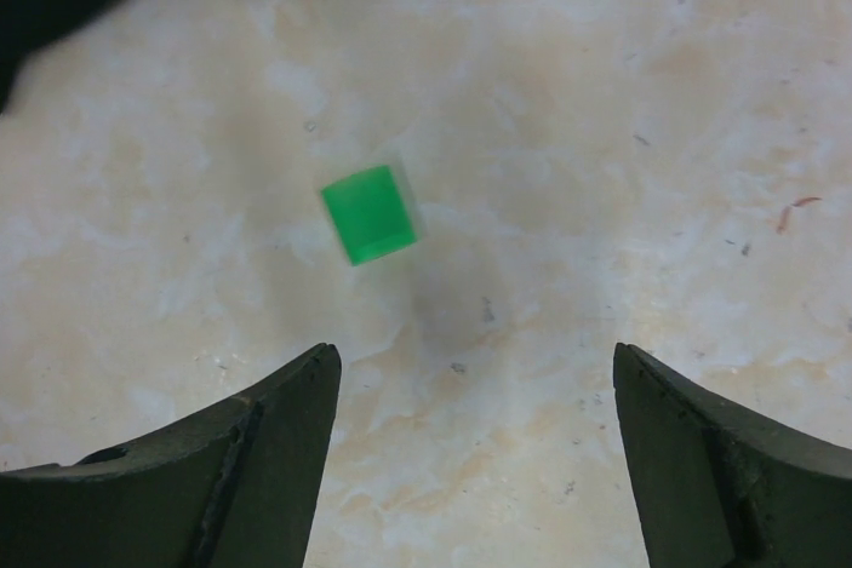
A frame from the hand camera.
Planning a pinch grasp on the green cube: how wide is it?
~25 mm

